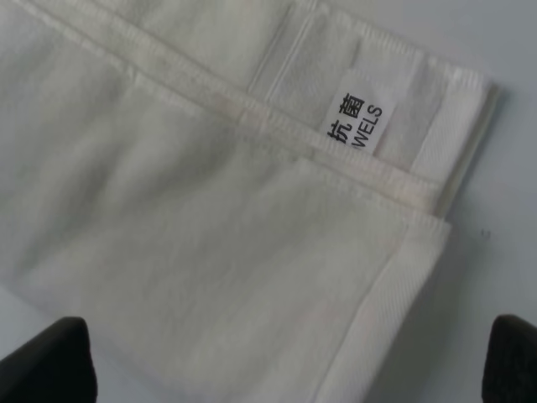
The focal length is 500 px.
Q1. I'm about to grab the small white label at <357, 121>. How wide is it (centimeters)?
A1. 2.9 centimeters

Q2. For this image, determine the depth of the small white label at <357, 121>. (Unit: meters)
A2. 0.253 meters

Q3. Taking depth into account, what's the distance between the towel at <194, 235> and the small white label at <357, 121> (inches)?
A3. 4.0 inches

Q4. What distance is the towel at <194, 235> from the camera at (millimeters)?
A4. 258 millimeters

